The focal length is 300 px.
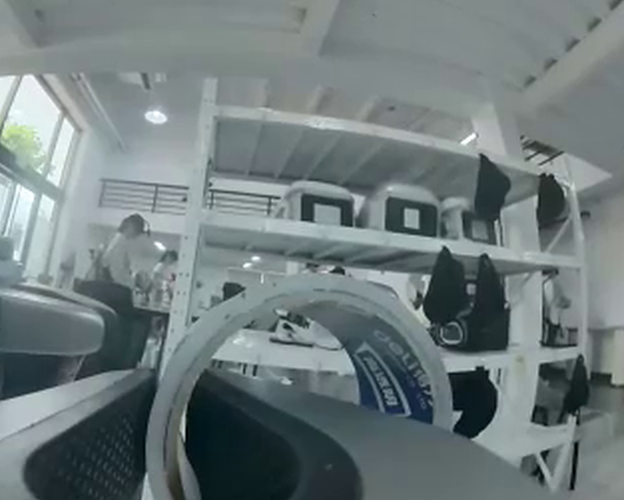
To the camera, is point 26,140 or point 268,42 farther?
point 26,140

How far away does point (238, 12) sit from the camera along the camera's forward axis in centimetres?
153.1

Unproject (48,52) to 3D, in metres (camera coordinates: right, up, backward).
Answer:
(-1.590, 1.320, -1.190)

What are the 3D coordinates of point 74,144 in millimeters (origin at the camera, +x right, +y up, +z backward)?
(-4683, 2188, -4582)

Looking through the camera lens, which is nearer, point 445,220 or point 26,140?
point 445,220

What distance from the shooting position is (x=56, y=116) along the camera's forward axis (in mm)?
3797

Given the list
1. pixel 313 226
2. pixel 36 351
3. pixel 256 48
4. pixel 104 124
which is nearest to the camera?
pixel 36 351

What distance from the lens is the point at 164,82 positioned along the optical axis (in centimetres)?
427.7

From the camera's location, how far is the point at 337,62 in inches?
72.41

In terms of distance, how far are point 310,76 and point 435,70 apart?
100.3cm

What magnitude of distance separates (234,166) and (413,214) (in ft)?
2.841

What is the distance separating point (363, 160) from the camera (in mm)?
1435

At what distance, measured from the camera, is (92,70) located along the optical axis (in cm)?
142.8

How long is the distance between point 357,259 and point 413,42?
60.43 inches

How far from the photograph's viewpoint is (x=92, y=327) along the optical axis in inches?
4.87

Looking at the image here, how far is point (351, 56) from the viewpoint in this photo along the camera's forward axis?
1.890m

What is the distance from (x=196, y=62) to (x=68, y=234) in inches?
196.74

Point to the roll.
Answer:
(403, 367)
